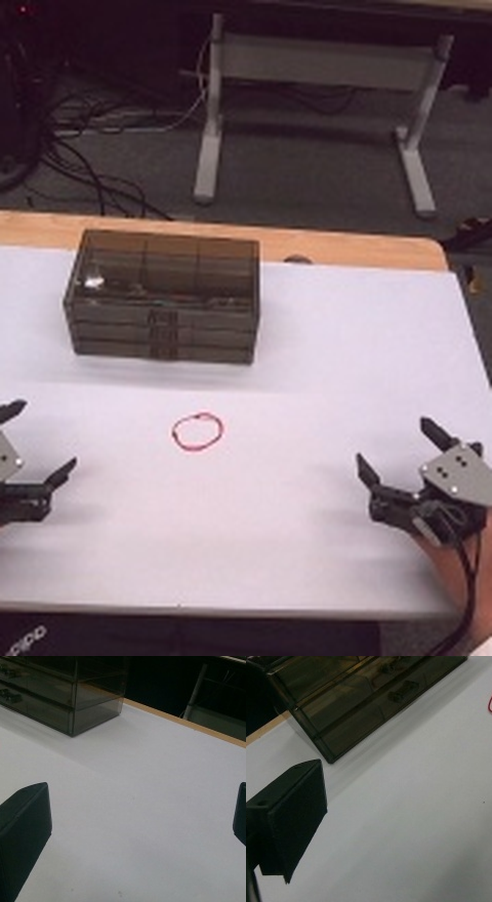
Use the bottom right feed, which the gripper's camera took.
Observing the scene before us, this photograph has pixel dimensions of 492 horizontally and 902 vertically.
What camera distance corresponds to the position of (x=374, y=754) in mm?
232

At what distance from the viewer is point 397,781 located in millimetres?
193

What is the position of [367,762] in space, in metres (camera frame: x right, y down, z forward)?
(-0.001, -0.017, 0.228)

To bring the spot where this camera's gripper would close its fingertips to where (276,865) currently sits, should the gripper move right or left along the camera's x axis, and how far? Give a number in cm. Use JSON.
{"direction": "left", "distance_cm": 5.4}

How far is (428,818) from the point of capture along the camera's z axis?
0.510 ft

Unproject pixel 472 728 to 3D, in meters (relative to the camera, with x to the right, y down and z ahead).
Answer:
(0.097, -0.048, 0.198)

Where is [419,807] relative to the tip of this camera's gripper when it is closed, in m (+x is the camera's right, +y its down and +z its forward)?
(0.013, 0.019, 0.056)

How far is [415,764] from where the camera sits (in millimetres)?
198

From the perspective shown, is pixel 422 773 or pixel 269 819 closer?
pixel 269 819

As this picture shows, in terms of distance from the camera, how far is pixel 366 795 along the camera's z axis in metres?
0.197

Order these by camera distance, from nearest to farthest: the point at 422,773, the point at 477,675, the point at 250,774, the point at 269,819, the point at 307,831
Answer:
the point at 269,819, the point at 307,831, the point at 422,773, the point at 477,675, the point at 250,774

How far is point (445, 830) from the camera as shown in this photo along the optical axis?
143mm

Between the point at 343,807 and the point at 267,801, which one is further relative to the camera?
the point at 343,807

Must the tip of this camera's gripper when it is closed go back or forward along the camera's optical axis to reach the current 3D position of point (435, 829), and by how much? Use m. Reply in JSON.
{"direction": "forward", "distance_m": 0.038}

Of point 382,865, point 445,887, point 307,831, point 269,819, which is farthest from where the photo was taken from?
point 382,865

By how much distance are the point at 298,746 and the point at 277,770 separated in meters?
0.042

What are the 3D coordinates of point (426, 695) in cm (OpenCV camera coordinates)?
(7.1, -10.4, 27.0)

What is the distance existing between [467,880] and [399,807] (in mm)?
73

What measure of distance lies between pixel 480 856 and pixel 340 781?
0.144 meters

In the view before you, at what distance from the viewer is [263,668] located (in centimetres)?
18.6

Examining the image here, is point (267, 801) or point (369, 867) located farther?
point (369, 867)

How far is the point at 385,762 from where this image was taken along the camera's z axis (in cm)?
21.5

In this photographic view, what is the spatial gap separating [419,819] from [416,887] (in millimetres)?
46

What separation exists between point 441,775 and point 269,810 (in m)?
0.138

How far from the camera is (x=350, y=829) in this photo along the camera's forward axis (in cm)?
18.0

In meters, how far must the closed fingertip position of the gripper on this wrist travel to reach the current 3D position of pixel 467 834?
0.057

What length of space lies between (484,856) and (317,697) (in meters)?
0.188
